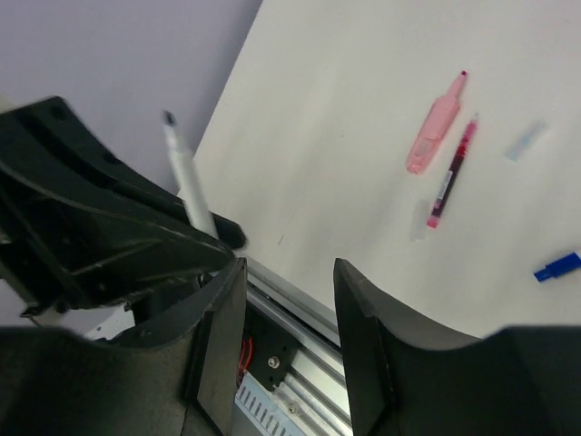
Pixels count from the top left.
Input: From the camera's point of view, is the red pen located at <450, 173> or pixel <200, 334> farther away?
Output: The red pen located at <450, 173> sits farther back.
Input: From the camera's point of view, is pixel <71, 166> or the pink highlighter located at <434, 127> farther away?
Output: The pink highlighter located at <434, 127> sits farther back.
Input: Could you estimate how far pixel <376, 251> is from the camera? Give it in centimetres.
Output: 38.8 cm from the camera.
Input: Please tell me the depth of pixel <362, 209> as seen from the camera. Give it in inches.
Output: It's 16.2 in away.
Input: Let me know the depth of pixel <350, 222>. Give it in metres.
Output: The camera is 0.416 m from pixel <350, 222>.
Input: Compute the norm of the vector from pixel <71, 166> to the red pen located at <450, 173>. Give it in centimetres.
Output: Roughly 31.9 cm in a straight line.
